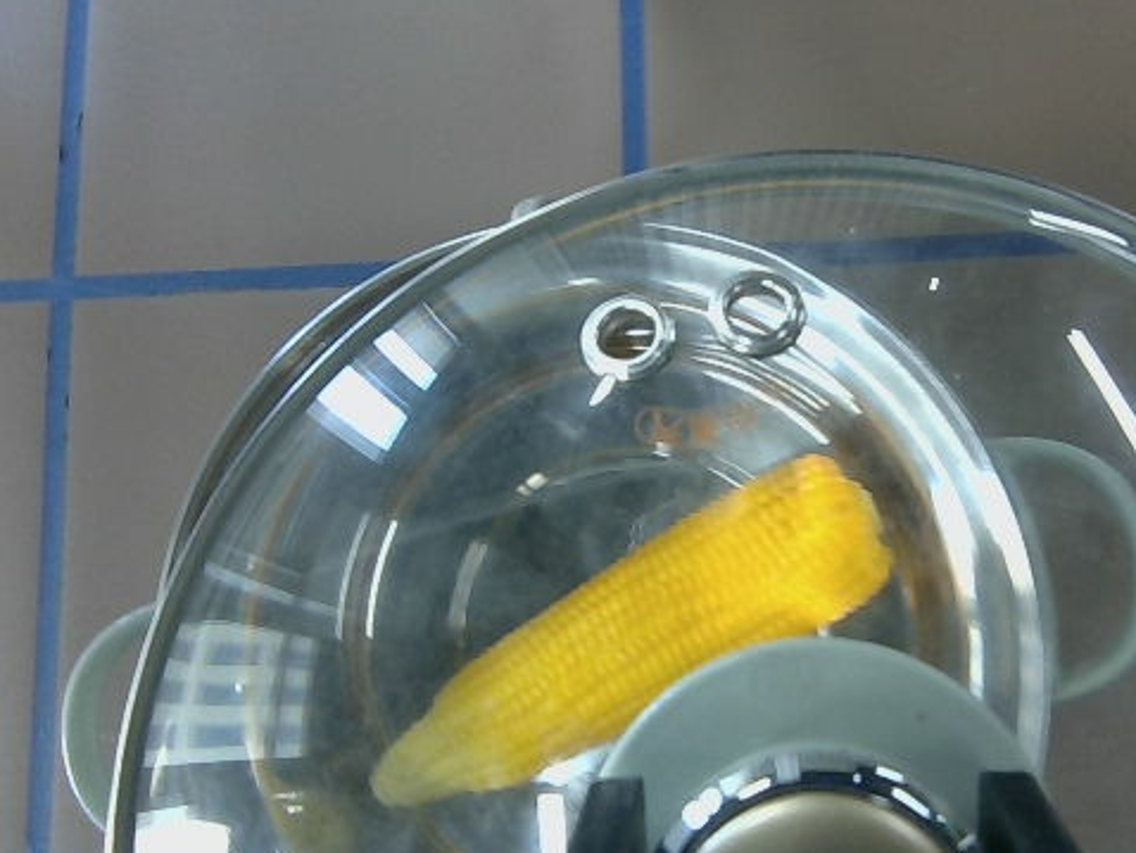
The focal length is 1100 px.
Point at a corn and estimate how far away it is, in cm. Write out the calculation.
Position in the image: (512, 709)
Edge pixels: (375, 769), (872, 509)
Size in the image = sqrt((872 - 375)**2 + (769 - 509)**2) = 561 px
Real size ~ 11.9 cm
Depth = focal length * real size / size in the image = 1100 * 11.9 / 561 = 23.3 cm
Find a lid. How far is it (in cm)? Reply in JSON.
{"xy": [737, 312], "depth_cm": 22.7}
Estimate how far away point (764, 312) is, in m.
0.226
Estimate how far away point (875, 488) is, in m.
0.241
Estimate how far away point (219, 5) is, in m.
0.467
